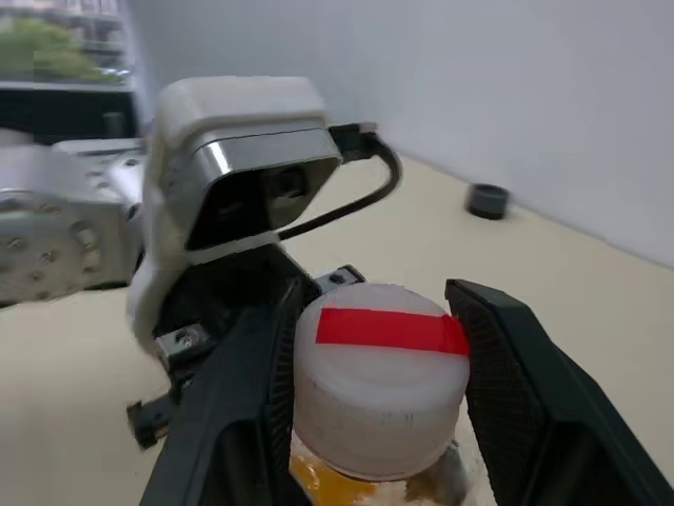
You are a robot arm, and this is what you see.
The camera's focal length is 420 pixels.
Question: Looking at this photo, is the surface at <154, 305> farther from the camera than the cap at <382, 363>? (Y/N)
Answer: Y

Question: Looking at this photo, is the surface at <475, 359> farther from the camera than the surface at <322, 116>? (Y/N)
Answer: N

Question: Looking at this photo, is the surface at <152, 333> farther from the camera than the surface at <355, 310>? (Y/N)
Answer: Y

